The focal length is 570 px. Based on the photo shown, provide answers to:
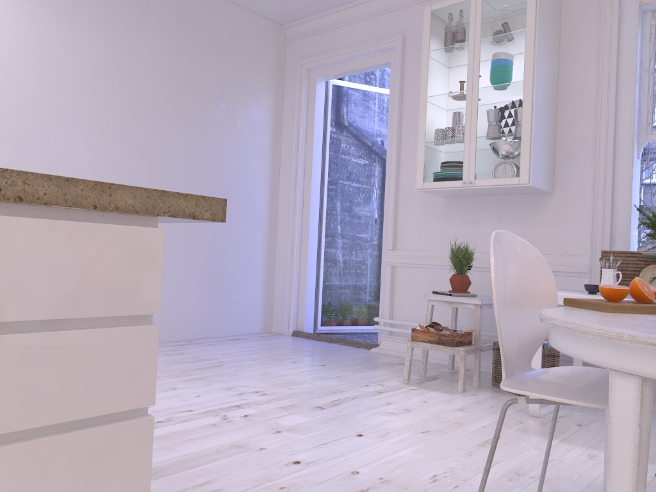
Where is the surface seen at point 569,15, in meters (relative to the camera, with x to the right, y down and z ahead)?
(1.59, -1.51, 3.73)

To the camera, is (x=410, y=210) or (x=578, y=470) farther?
(x=410, y=210)

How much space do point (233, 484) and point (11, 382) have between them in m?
1.18

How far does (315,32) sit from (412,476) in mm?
4288

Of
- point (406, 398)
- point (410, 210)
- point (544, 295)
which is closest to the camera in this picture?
point (544, 295)

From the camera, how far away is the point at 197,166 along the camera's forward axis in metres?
4.73

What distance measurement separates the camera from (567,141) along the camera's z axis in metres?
3.70

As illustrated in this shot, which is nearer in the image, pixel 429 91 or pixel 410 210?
pixel 429 91

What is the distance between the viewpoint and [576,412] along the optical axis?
9.67 ft

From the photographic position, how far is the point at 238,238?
16.7 ft

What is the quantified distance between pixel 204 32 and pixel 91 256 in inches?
170

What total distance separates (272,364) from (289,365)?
0.38 feet

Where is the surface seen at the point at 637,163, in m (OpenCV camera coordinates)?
(1.93, -0.52, 3.54)

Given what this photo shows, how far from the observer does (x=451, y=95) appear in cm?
383

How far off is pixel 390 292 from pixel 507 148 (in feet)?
4.93

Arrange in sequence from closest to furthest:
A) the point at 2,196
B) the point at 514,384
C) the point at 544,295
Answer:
the point at 2,196, the point at 514,384, the point at 544,295

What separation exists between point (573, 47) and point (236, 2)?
2850mm

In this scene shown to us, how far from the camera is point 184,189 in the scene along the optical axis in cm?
464

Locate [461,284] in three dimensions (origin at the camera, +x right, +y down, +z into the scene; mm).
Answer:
(844, 245, 3591)

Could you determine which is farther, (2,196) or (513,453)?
(513,453)

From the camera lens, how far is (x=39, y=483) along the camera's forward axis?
0.83 m

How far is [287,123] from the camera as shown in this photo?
541cm

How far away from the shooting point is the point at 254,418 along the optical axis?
2.56 m
